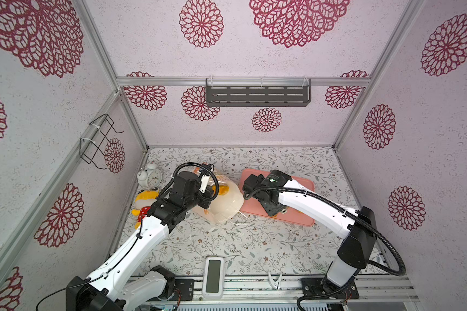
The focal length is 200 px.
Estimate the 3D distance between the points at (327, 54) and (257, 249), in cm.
89.4
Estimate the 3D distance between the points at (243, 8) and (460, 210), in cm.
97.1
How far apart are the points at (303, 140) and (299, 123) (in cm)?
14.9
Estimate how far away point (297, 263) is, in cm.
82.3
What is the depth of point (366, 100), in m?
1.009
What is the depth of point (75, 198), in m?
0.731
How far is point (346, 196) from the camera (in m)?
1.023
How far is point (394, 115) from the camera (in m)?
0.848
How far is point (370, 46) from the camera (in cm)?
85.1
